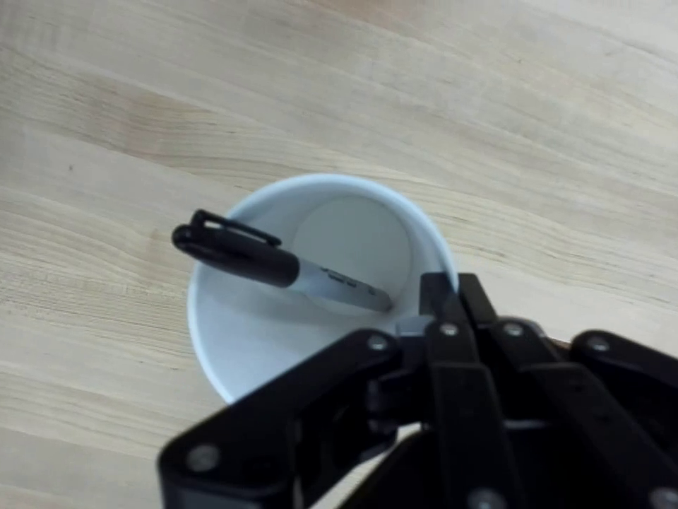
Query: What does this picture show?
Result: A black robotic gripper is at the rim of a white cup that holds a marker, on a light wooden surface.
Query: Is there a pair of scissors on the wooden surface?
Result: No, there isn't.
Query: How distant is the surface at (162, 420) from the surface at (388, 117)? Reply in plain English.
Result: Straight-line distance, the surface at (388, 117) to the surface at (162, 420): 269 millimeters.
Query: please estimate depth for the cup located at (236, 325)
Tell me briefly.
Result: The cup located at (236, 325) sits 191 millimeters from the camera.
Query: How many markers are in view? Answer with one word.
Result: One
